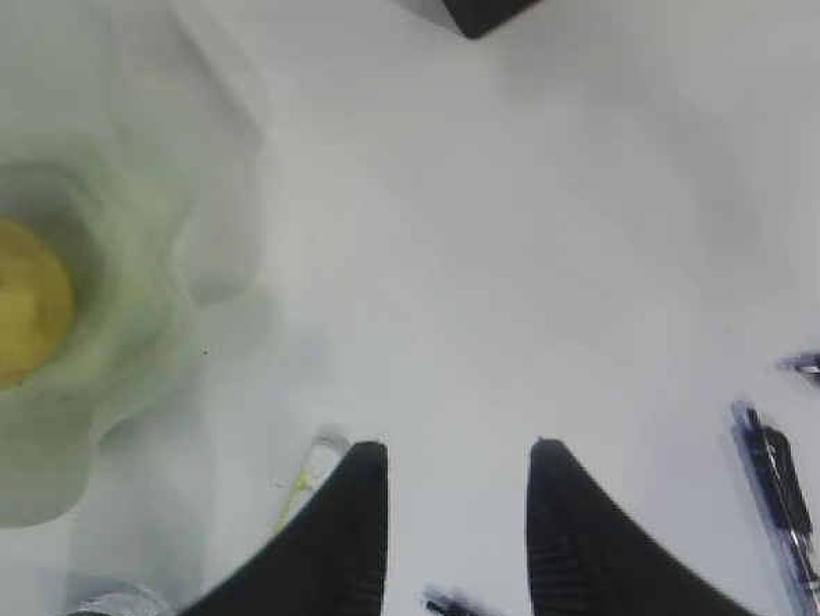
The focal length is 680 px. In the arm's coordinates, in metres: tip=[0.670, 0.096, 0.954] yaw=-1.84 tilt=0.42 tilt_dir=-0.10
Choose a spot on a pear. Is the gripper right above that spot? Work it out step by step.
Pear: pixel (28, 301)
Where the gripper would land: (485, 403)
Error right in the image ~ -0.174 m
Error up in the image ~ 0.042 m
Image right, in the arm's axes = (cos(yaw), sin(yaw)) = (cos(-1.84), sin(-1.84)) = (-0.266, -0.964)
Image up, in the arm's axes = (-sin(yaw), cos(yaw)) = (0.964, -0.266)
Move = error right * image right + error up * image up = -0.174 * (-0.266, -0.964) + 0.042 * (0.964, -0.266) = (0.087, 0.157) m
Goal = tip + move = (0.670, 0.096) + (0.087, 0.157) = (0.757, 0.253) m
Distance to move = sqrt(0.087**2 + 0.157**2) = 0.179 m
Lined up (within 0.02 m)? 0.179 >= 0.02, so no
